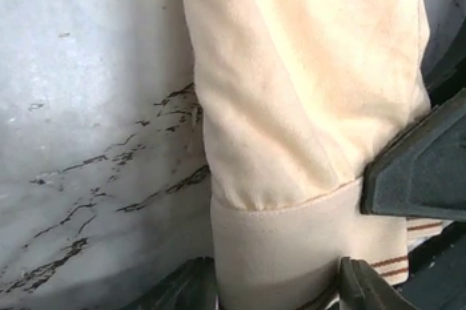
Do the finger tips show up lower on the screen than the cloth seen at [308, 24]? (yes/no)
yes

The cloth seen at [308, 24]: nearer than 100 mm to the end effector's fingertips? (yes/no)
yes

